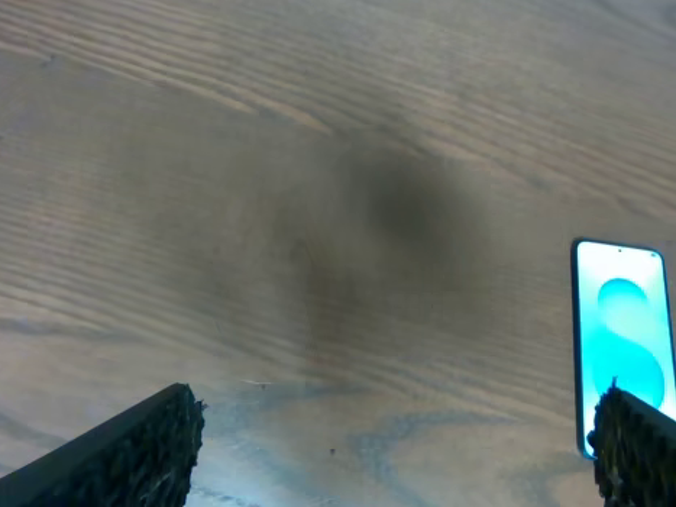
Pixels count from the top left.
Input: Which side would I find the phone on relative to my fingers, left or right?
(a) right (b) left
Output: a
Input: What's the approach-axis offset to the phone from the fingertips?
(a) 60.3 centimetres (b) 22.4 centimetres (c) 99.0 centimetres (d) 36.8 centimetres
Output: b
